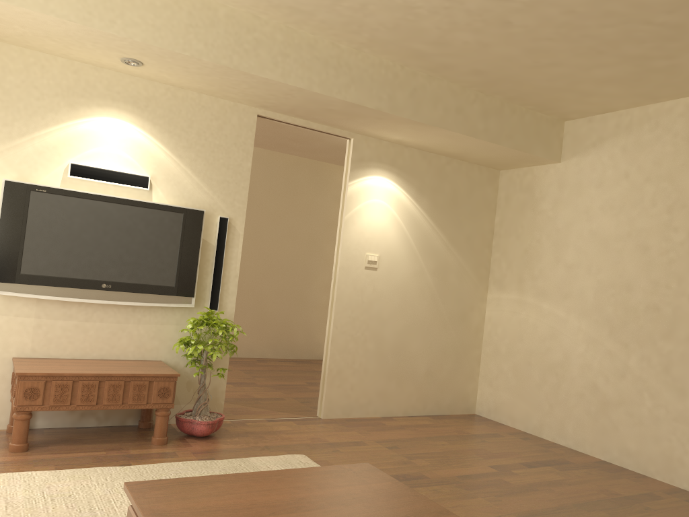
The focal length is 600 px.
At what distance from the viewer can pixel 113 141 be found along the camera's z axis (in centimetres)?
437

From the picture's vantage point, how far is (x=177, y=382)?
467 cm

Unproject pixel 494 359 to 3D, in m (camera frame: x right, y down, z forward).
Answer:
(1.55, 1.05, 6.17)

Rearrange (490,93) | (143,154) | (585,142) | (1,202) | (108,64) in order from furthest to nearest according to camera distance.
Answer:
1. (585,142)
2. (490,93)
3. (143,154)
4. (108,64)
5. (1,202)

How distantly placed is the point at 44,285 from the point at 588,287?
173 inches

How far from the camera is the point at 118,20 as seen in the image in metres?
3.63

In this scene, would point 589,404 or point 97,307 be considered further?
point 589,404

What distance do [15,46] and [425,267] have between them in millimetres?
3871

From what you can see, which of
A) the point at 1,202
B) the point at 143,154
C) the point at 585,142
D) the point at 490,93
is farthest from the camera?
the point at 585,142

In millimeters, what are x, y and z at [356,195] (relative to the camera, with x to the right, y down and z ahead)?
(108, -576, 5465)

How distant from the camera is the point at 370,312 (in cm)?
559

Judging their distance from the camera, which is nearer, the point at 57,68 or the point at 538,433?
the point at 57,68

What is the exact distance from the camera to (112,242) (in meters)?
4.28

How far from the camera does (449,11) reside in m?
3.70

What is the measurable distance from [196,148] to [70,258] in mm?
1257

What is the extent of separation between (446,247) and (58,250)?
3565mm

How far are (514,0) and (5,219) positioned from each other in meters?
3.49

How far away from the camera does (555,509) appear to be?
3693 mm

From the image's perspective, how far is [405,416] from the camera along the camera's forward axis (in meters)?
5.83

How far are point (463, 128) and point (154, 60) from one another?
2537 millimetres

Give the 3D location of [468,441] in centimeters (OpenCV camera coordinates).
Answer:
(106, 157, 512)

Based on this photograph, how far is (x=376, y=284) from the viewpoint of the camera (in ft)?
18.4

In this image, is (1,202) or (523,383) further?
(523,383)
